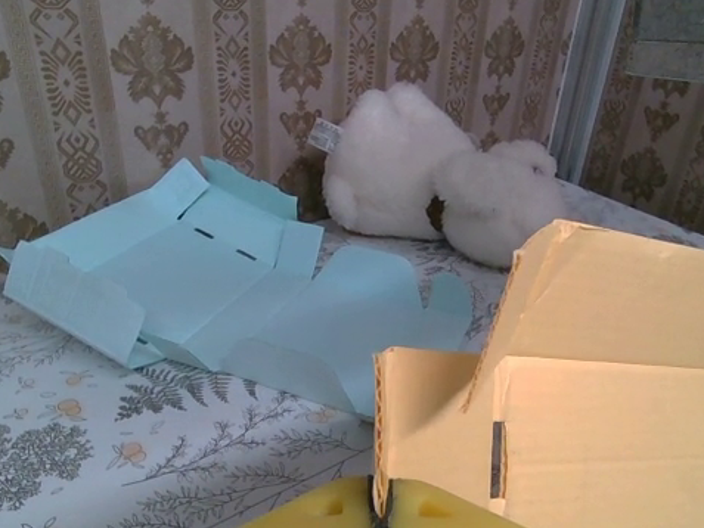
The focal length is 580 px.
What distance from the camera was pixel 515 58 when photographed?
2.396 ft

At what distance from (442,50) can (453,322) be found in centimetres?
35.8

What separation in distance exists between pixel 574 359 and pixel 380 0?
52.2 centimetres

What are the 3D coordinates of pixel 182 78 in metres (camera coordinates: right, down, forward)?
(-0.149, -0.162, 0.517)

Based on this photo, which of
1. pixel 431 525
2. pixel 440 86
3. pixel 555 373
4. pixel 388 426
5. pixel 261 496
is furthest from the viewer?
pixel 440 86

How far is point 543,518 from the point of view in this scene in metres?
0.149

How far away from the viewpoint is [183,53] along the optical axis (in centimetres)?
51.0

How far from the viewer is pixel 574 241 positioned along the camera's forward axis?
14.7 cm

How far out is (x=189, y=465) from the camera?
0.310 metres

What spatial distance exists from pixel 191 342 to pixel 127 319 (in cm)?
7.1

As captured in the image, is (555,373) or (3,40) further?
(3,40)

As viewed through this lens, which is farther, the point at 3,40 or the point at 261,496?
the point at 3,40

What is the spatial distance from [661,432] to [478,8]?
604 millimetres

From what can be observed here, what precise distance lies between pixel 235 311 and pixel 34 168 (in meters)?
0.207

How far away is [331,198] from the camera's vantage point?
536 mm

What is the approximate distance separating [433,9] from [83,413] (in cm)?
52.7

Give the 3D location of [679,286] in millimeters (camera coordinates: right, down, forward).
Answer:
(95, 7, 163)

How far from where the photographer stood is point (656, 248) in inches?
6.15

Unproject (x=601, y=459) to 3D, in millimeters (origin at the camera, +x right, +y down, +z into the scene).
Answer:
(72, 56, 160)

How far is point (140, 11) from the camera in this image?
0.479m

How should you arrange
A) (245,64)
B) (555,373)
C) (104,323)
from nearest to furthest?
(555,373), (104,323), (245,64)

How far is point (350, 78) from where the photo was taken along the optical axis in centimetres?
61.0

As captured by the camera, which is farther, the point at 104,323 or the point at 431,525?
the point at 104,323
